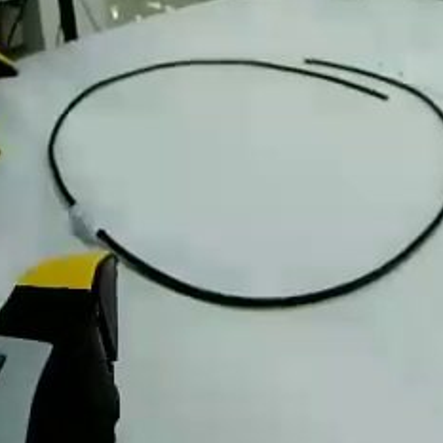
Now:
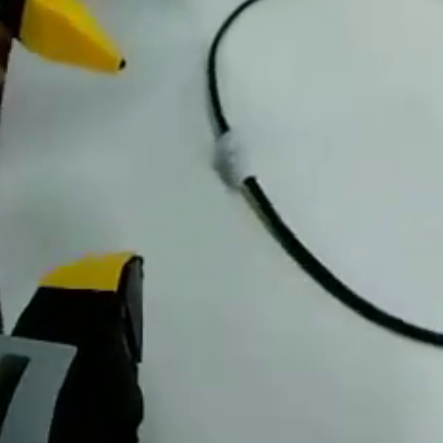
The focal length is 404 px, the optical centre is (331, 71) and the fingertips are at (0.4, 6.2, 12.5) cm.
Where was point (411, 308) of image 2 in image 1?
[255, 287]
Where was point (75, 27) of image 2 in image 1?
out of view
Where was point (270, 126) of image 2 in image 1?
[109, 191]
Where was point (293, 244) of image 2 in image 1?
[146, 269]
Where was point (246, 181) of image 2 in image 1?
[98, 234]
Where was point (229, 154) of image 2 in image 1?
[80, 220]
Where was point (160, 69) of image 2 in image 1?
[11, 167]
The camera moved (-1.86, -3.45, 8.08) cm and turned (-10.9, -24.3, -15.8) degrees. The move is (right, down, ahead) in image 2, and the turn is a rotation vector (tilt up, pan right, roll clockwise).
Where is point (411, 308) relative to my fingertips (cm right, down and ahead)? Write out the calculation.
Match in image 1: (255, 287)
Lens distortion: too large to triangulate
Estimated depth ≈ 17.8 cm
Right of the camera ≈ 4.1 cm
Down from the camera ≈ 12.1 cm
From the fingertips = (right, down, depth) - fingertips = (4.1, 12.1, 17.8) - (0.4, 6.2, 12.5) = (3.7, 5.9, 5.3) cm
Between the fingers? no
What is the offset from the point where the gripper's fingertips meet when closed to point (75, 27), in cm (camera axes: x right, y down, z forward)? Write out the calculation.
Match in image 1: out of view, so can't triangulate
Estimated depth ≈ 15.9 cm
Right of the camera ≈ -11.9 cm
Down from the camera ≈ -2.1 cm
From the fingertips = (right, down, depth) - fingertips = (-11.9, -2.1, 15.9) - (0.4, 6.2, 12.5) = (-12.3, -8.3, 3.4) cm
Between the fingers? no
